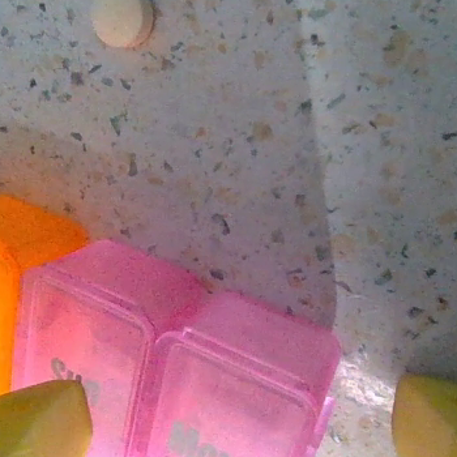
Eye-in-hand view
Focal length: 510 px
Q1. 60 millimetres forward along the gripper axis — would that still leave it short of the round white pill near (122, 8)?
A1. no

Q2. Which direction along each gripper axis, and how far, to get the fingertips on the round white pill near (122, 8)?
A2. 21 millimetres to the left / 65 millimetres up / 30 millimetres forward

